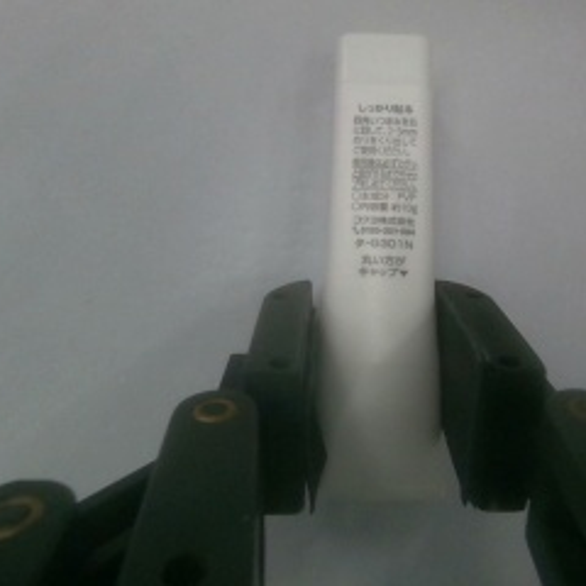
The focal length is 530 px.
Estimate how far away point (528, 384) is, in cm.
7.5
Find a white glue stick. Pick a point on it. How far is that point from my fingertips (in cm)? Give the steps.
Where the fingertips would meet: pixel (367, 328), depth: about 11.4 cm
White glue stick: pixel (377, 377), depth: about 9.4 cm
Ahead = object depth - fingertip depth = 9.4 - 11.4 = -2.0 cm
Right of the fingertips: about 0.0 cm
Down from the fingertips: about 0.7 cm
Total distance = sqrt(ahead^2 + right^2 + down^2) = sqrt((-2.0)^2 + 0.0^2 + 0.7^2) = 2.1 cm
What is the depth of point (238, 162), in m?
0.136
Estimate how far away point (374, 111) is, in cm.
10.7
